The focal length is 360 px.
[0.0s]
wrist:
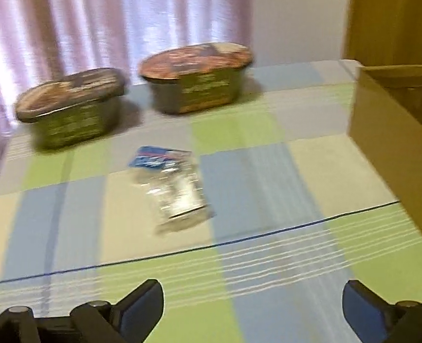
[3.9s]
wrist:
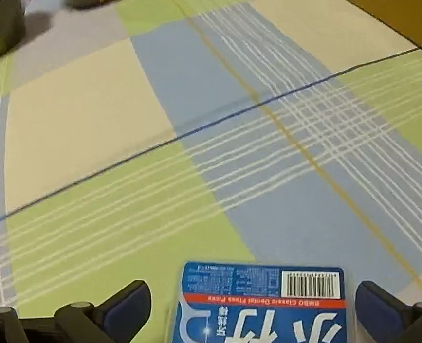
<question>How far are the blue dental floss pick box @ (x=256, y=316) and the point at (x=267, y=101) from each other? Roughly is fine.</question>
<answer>185 mm</answer>
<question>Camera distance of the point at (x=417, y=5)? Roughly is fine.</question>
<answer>292 mm</answer>
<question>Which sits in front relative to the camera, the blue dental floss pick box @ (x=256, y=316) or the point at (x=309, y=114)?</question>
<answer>the blue dental floss pick box @ (x=256, y=316)</answer>
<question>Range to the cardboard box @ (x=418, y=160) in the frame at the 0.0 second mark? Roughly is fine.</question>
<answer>396 mm</answer>
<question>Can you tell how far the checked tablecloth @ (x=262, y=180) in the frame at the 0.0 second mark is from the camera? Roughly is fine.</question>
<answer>515 mm</answer>
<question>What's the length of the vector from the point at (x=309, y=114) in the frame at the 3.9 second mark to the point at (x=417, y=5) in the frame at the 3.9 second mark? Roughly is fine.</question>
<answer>179 mm</answer>
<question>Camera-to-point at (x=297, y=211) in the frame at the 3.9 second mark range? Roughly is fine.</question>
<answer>215 mm</answer>
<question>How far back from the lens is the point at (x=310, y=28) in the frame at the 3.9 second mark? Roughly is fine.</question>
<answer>351 mm</answer>
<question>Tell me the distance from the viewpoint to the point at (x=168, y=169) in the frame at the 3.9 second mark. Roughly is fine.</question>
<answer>249 mm</answer>
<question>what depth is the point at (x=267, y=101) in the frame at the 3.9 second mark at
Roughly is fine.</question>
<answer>282 mm</answer>
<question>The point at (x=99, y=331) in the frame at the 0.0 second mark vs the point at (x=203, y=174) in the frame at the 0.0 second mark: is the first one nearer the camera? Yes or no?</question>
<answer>yes</answer>
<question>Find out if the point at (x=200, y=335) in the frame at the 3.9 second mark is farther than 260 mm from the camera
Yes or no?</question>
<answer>no</answer>
